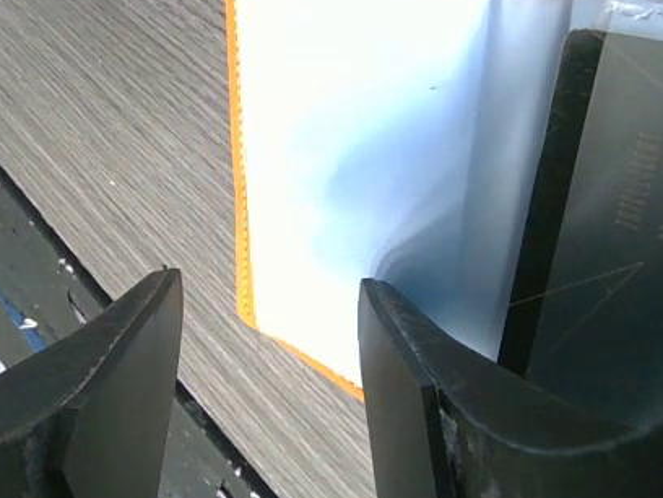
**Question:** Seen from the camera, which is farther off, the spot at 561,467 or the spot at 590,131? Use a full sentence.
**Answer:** Comparing the spot at 590,131 and the spot at 561,467, the more distant object is the spot at 590,131.

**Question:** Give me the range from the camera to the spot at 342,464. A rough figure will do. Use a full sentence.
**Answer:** Along the camera's viewing axis, the spot at 342,464 is 19 centimetres out.

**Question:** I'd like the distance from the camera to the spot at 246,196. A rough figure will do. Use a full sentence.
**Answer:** Seen from the camera, the spot at 246,196 lies at a depth of 17 centimetres.

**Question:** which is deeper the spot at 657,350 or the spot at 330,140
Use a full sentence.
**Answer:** Between the spot at 657,350 and the spot at 330,140, the greater distance from the camera belongs to the spot at 330,140.

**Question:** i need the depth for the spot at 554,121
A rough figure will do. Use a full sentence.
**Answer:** The spot at 554,121 sits 11 centimetres from the camera.

